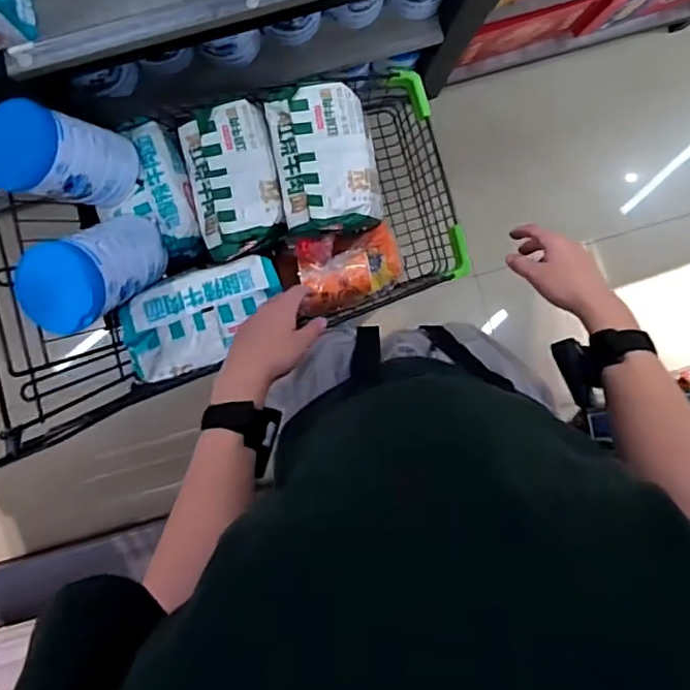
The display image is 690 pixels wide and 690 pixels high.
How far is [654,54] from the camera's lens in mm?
1575

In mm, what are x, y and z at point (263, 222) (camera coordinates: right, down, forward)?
(-125, -197, 881)

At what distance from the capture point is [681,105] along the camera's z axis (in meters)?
1.631

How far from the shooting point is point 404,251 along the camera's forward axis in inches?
45.99

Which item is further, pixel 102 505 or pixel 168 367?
pixel 102 505

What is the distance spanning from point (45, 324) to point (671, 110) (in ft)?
5.734

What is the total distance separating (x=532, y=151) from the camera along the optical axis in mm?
1697

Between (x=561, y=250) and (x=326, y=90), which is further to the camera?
(x=326, y=90)

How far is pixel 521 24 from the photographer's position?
4.091 feet

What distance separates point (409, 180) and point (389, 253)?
0.668ft

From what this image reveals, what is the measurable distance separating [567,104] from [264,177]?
3.928 feet

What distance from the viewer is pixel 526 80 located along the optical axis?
1584 mm

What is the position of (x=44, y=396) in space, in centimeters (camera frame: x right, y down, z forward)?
(-42.3, 6.0, 85.1)

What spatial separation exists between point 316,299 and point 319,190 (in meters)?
0.188

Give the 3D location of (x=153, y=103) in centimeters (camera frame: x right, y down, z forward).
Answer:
(-36.5, -46.5, 103.3)

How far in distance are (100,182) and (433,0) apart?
26.95 inches

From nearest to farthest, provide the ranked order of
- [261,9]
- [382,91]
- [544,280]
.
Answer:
[544,280] < [261,9] < [382,91]

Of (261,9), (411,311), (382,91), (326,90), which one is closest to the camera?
(261,9)

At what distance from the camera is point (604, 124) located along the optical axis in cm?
168.6

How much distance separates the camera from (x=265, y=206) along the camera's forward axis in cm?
87.9

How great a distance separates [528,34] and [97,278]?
1.143m

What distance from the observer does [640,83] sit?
1.616 m
